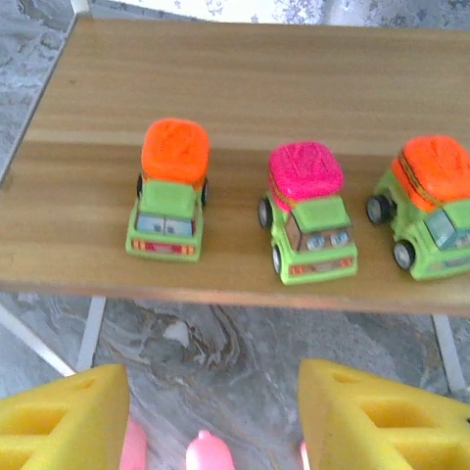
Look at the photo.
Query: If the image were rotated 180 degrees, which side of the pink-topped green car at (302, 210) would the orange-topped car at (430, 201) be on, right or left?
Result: left
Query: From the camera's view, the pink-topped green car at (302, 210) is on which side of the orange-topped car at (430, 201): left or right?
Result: left
